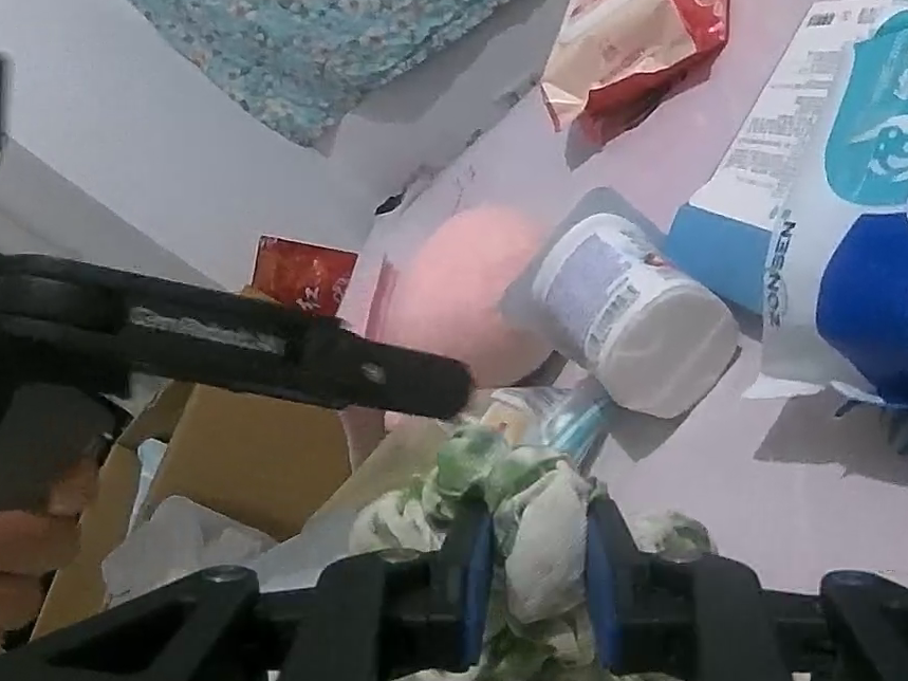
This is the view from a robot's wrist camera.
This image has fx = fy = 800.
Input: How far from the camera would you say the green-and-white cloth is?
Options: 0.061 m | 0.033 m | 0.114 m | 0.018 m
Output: 0.114 m
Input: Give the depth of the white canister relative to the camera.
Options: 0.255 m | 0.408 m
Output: 0.255 m
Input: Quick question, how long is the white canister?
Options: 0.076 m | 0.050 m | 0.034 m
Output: 0.076 m
